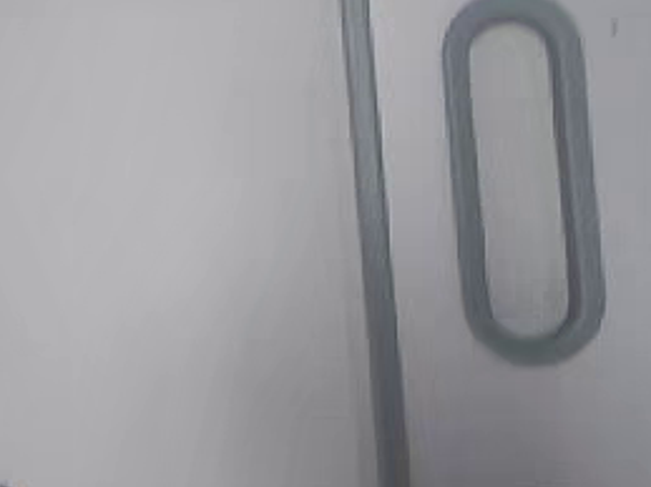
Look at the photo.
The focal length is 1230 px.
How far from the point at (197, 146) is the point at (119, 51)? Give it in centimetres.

3.6

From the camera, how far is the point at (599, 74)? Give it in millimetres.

360

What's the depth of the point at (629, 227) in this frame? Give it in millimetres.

360

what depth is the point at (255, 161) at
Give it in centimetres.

36.2

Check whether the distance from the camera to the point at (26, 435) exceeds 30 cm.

yes

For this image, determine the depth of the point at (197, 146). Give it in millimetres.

361

